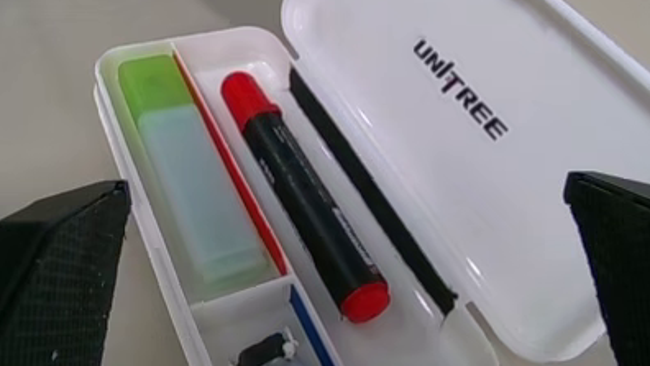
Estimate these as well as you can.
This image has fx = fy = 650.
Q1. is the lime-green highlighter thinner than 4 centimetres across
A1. yes

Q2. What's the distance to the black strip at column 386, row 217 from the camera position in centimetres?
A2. about 25.7 centimetres

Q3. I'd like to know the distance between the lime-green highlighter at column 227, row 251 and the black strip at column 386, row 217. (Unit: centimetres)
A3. about 6.4 centimetres

